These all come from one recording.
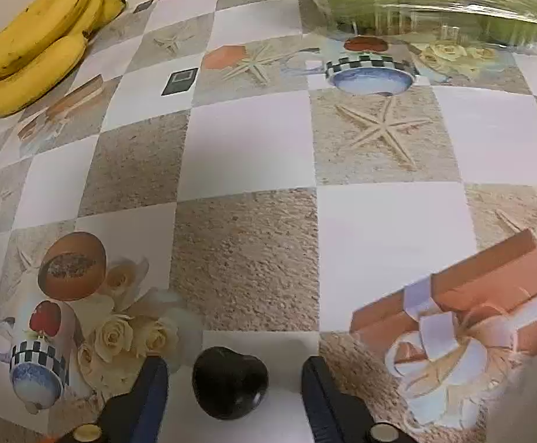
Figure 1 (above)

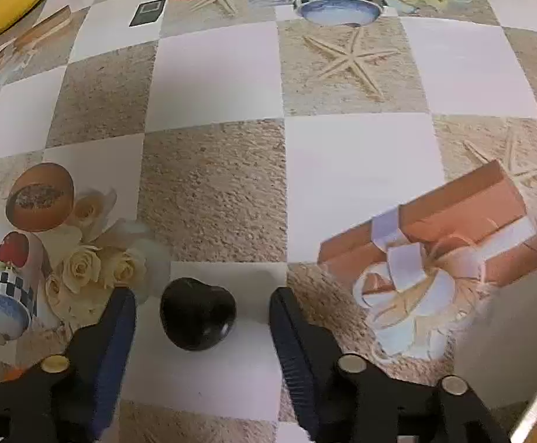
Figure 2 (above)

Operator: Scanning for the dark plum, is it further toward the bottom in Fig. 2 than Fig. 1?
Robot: No.
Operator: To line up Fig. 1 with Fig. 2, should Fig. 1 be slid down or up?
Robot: Up.
